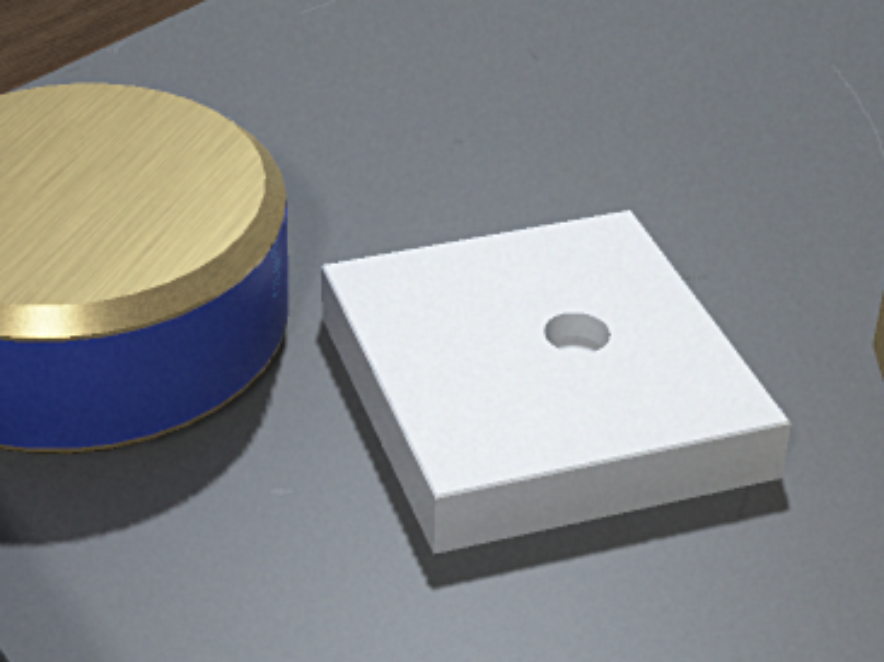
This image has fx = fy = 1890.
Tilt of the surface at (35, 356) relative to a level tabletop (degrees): 90
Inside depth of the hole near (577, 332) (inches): 0.2
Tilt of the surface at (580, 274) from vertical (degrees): 90
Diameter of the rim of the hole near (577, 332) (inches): 0.5
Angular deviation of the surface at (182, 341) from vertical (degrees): 0
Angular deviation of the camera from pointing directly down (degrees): 52
